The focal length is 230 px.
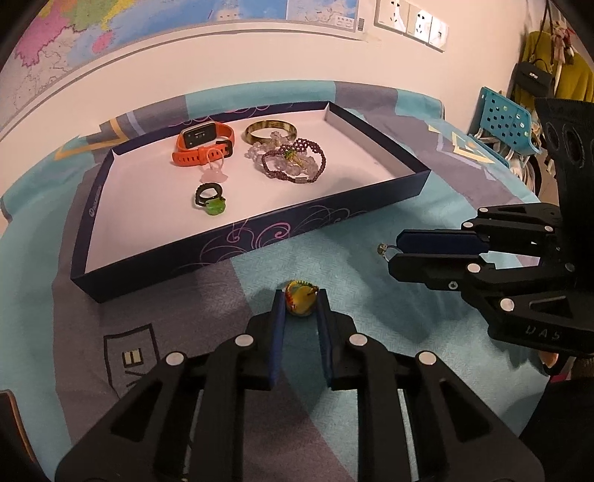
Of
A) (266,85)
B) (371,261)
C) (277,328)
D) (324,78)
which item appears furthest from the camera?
(324,78)

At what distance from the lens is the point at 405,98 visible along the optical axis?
409 millimetres

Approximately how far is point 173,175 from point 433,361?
0.240m

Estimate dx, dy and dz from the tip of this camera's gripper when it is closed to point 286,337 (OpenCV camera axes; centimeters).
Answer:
(-0.7, 1.9, -1.5)

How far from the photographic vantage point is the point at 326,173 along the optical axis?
0.211 m

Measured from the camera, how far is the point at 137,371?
89 millimetres

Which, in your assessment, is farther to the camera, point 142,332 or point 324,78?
point 324,78

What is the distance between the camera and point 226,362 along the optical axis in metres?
0.066

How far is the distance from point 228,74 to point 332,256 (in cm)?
31.5

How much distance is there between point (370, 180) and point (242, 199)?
0.405ft

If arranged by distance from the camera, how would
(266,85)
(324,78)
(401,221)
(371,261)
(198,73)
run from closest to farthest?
(371,261) → (401,221) → (198,73) → (266,85) → (324,78)

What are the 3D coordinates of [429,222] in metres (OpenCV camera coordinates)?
(0.118, -0.015, 0.182)

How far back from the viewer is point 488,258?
162mm

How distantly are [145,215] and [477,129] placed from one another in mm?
1026

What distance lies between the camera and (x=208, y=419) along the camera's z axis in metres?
0.043

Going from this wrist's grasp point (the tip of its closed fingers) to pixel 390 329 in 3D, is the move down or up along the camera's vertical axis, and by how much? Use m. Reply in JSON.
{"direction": "down", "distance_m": 0.019}

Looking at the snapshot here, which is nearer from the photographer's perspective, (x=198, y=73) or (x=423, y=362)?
(x=423, y=362)

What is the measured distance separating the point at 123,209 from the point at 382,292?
0.223 m

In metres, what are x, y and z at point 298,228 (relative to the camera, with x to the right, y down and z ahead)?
(-0.001, -0.007, 0.154)

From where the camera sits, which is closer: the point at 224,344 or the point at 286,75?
the point at 224,344

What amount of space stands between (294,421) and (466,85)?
0.883 m

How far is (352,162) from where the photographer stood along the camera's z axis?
0.752 feet

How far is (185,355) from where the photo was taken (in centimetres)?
6.7

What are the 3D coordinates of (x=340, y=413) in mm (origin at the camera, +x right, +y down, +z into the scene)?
(21, 89, 90)

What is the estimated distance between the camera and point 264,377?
6.5cm

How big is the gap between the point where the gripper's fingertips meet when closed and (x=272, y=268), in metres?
0.026

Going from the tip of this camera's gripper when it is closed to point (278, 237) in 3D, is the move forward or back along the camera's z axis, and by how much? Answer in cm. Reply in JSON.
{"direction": "forward", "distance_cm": 1.9}
